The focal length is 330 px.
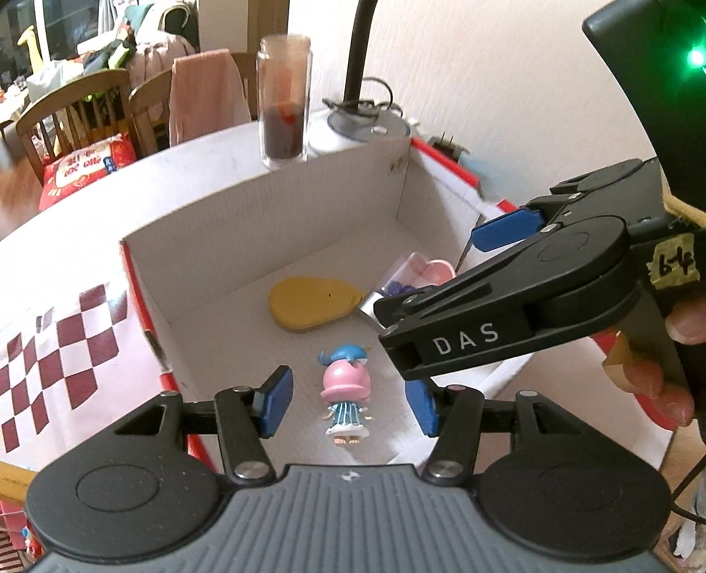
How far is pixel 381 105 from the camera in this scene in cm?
52.8

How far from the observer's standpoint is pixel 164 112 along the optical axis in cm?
65.3

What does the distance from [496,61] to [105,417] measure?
688 millimetres

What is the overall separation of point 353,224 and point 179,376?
0.221 meters

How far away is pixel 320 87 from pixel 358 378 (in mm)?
843

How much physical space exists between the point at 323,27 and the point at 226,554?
0.944 m

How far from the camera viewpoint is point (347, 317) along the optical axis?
11.15 inches

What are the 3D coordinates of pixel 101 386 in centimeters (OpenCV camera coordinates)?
(-21.5, 8.0, 22.1)

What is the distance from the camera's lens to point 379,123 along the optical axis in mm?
450

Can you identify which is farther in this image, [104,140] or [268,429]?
[104,140]

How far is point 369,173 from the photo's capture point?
29.8cm

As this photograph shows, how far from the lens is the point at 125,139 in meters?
0.811

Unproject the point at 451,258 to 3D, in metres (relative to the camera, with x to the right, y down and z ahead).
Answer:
(0.105, -0.037, 0.324)

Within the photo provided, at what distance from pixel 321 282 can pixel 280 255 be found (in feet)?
0.154

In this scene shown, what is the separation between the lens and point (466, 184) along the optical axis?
0.265 m

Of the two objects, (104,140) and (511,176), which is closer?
(511,176)

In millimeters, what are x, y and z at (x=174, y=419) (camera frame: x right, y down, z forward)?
(-47, 34, 77)

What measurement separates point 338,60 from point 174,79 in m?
0.407

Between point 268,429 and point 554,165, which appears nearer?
point 268,429

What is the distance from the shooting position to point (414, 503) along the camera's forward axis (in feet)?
0.165

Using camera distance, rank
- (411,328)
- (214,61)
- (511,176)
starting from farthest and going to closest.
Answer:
(214,61), (511,176), (411,328)

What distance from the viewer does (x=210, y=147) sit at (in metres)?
0.426

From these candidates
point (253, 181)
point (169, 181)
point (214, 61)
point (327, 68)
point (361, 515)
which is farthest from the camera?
point (327, 68)
